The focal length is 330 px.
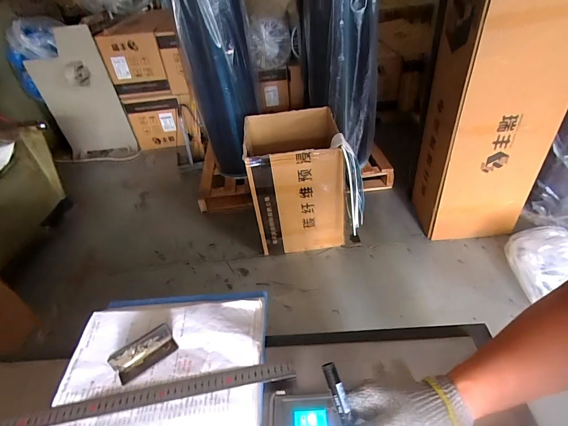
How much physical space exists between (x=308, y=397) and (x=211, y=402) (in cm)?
13.8

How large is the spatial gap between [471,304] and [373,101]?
119.4 centimetres

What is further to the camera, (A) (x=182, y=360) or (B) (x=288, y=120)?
(B) (x=288, y=120)

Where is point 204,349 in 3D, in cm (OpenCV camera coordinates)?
(-12.7, 22.0, 53.7)

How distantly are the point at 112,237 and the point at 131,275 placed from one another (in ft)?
1.522

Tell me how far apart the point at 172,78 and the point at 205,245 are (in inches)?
48.44

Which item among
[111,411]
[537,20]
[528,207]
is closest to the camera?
[111,411]

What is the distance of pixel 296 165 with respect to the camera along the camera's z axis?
1422 millimetres

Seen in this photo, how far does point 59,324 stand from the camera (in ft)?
4.467

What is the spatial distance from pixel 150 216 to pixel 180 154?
0.865m

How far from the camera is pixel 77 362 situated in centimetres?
54.3

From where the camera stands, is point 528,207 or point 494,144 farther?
point 528,207

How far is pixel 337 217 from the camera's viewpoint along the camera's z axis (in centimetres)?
159.2

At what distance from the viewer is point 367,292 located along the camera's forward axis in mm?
1424

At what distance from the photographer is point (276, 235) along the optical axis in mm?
1624

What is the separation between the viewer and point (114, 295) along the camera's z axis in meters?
1.476

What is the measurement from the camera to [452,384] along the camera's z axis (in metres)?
0.313

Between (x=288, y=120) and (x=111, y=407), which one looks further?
(x=288, y=120)

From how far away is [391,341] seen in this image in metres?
0.527

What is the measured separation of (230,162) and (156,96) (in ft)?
3.429

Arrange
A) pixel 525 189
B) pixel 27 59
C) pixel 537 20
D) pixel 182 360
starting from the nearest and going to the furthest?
pixel 182 360 → pixel 537 20 → pixel 525 189 → pixel 27 59

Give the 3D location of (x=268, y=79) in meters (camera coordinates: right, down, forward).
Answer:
(-0.119, -1.067, 2.645)

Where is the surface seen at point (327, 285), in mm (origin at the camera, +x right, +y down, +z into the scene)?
(200, 328, 1489)
